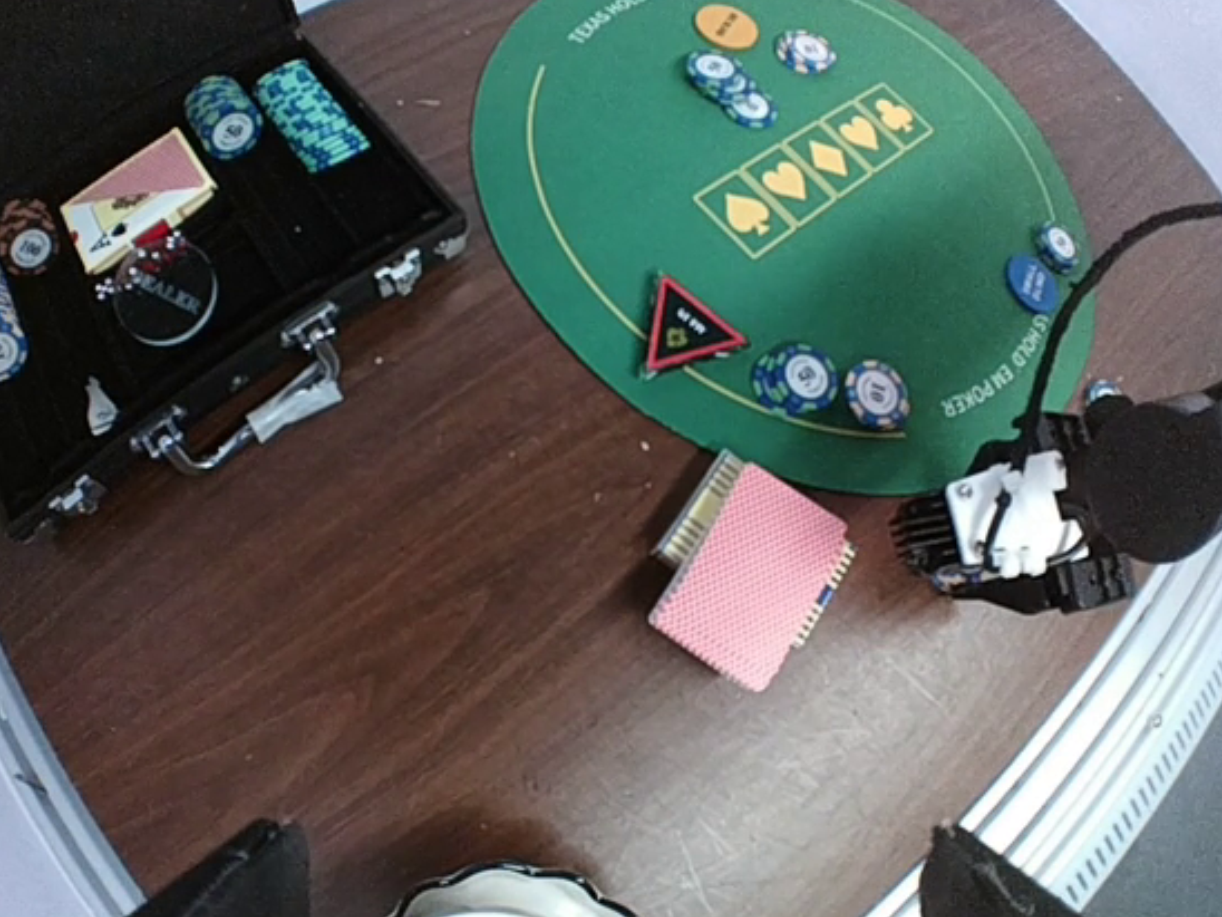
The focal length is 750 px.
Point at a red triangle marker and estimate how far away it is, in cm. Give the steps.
Pixel: (687, 331)
Edge pixels: (651, 323), (744, 337)
Apparent size = sqrt((744 - 651)**2 + (337 - 323)**2) = 94 px
Real size ~ 5.4 cm
Depth = focal length * real size / apparent size = 750 * 5.4 / 94 = 43.1 cm
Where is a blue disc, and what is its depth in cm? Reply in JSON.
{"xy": [1031, 282], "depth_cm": 47.6}
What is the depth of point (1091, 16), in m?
0.624
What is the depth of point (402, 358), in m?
0.396
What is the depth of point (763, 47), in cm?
49.7
